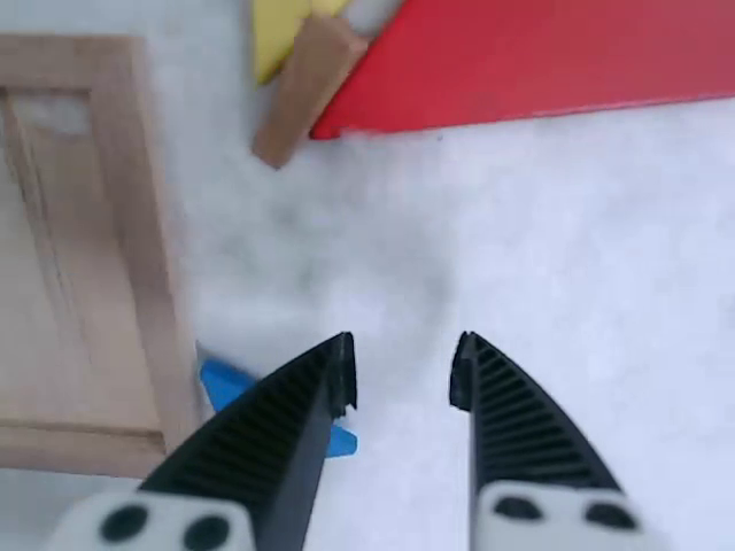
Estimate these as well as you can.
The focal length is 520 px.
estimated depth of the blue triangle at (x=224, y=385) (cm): 14
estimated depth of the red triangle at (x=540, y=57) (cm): 10
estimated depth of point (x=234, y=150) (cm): 12
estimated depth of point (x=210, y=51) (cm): 11
